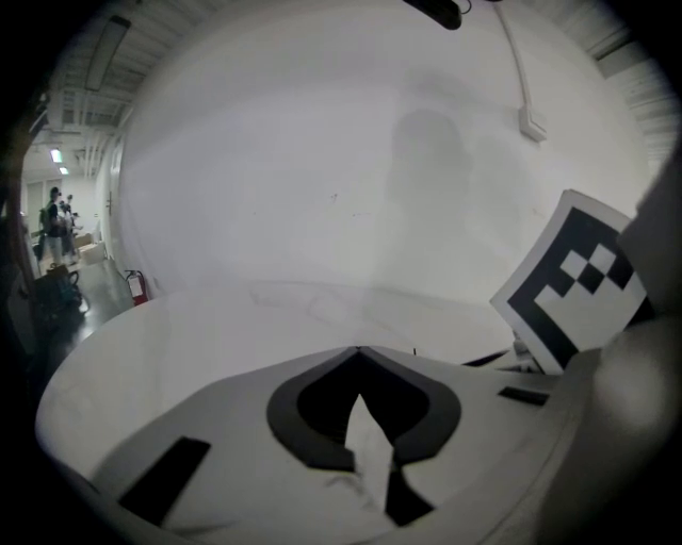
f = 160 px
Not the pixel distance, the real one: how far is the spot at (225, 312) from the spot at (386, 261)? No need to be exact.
0.36 m.

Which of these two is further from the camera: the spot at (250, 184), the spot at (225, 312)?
The spot at (250, 184).

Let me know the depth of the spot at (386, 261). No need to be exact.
0.40 m.

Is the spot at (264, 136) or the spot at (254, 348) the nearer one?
The spot at (254, 348).

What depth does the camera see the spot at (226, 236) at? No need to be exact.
0.44 m.

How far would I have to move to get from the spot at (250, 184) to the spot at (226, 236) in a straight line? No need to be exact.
0.19 m.

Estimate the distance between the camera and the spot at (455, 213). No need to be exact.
0.34 m.

